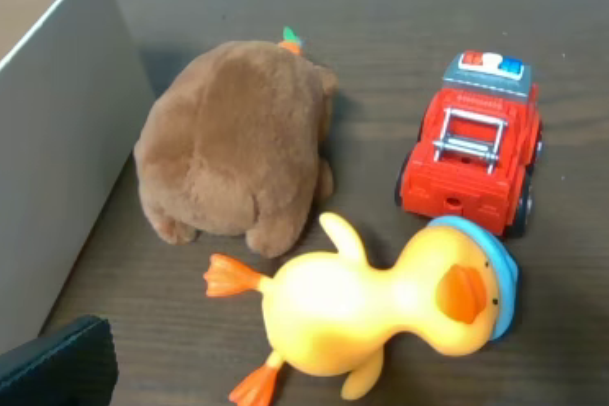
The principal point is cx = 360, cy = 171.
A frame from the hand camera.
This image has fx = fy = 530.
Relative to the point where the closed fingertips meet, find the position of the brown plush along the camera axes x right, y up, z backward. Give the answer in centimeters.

(-5.6, 3.5, -13.6)

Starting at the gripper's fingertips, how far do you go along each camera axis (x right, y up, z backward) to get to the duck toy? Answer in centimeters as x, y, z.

(-0.7, -1.5, -10.7)

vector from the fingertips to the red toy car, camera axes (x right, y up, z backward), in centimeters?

(4.6, 3.1, -13.7)

